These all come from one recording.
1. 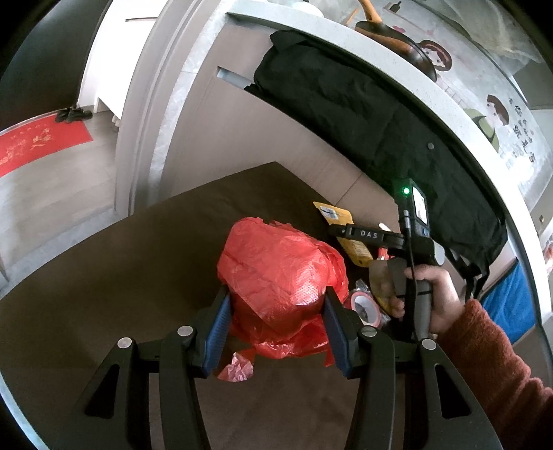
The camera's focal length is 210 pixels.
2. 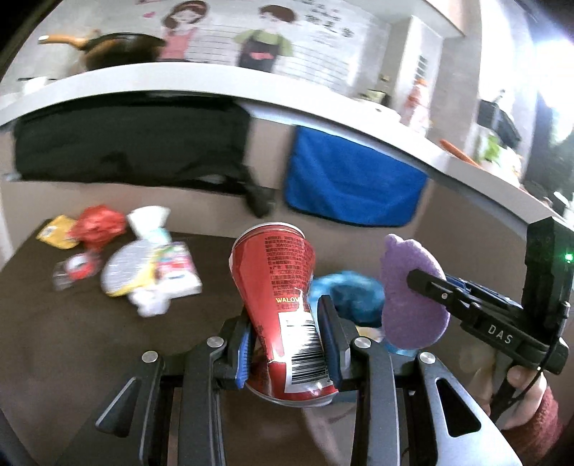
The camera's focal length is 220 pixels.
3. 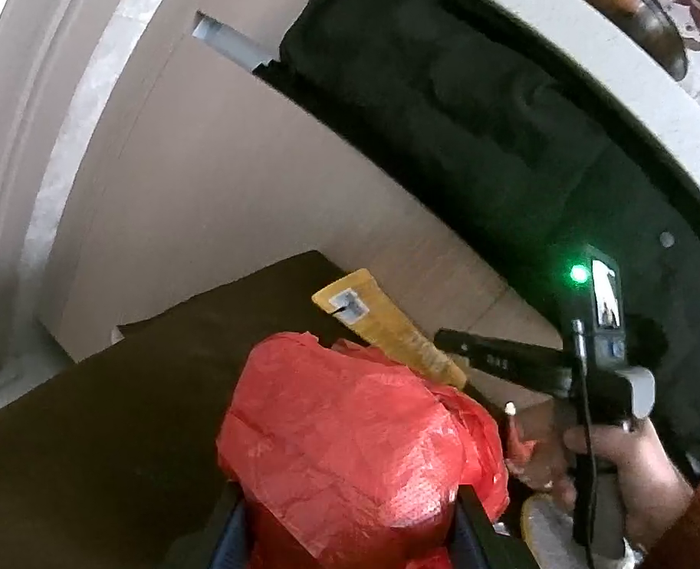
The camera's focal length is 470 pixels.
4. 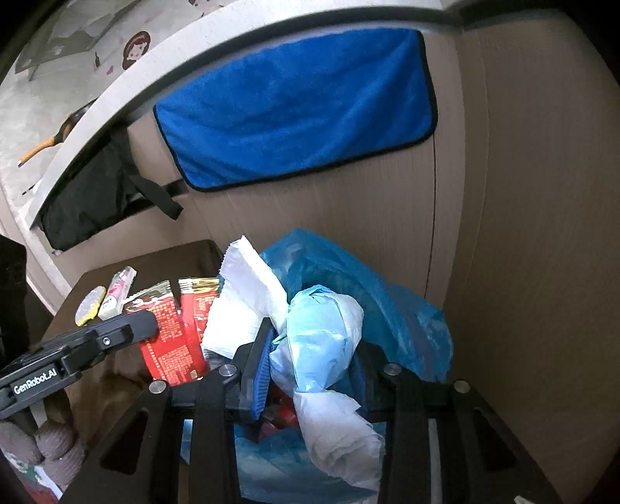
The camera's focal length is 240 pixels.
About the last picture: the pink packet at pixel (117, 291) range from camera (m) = 0.31
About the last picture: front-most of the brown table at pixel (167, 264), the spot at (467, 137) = spot at (467, 137)
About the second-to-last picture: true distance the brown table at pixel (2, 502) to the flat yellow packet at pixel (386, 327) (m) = 0.32
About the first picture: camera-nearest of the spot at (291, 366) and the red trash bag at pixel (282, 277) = red trash bag at pixel (282, 277)
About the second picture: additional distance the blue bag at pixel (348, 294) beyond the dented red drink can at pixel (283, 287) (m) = 0.34
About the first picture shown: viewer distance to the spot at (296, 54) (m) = 0.31
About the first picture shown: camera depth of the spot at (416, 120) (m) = 0.29
